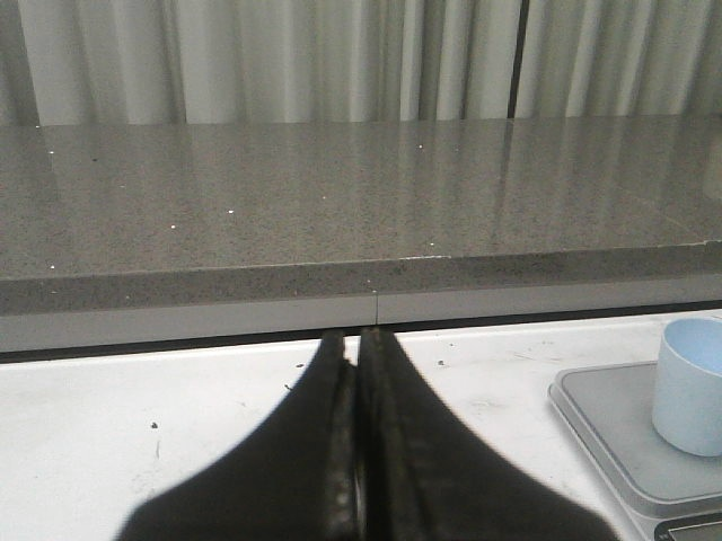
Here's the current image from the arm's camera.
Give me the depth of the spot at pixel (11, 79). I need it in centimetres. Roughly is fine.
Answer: approx. 108 centimetres
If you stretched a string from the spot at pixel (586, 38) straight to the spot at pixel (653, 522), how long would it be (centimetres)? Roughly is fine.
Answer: approx. 101 centimetres
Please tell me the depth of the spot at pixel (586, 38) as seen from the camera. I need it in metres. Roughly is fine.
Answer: approx. 1.14 metres
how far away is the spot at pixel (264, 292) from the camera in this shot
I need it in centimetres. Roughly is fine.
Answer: approx. 58 centimetres
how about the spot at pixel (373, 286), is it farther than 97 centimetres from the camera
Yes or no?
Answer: no
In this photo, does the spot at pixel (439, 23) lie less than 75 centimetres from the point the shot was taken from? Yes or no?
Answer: no
